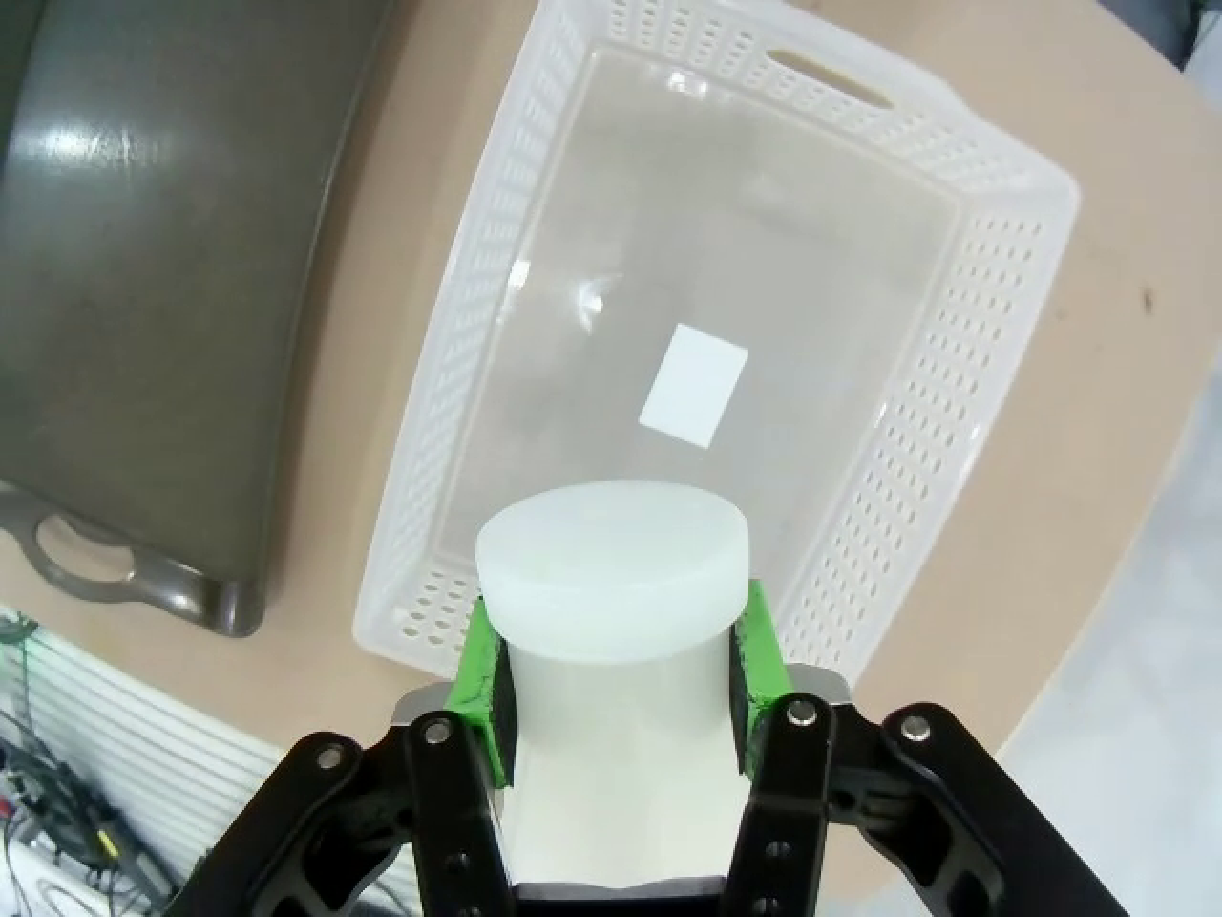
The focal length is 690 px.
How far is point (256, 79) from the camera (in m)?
0.26
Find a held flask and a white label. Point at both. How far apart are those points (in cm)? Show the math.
Held flask: at (611, 556), depth ≈ 12.5 cm
White label: at (694, 383), depth ≈ 31.4 cm
Difference in the image plane ≈ 6.9 cm
Depth difference = 31.4 - 12.5 = 18.9 cm
Total distance = sqrt(difference in the image plane^2 + depth difference^2) = sqrt(6.9^2 + 18.9^2) = 20.1 cm
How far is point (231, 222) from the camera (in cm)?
28.5
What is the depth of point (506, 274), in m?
0.29
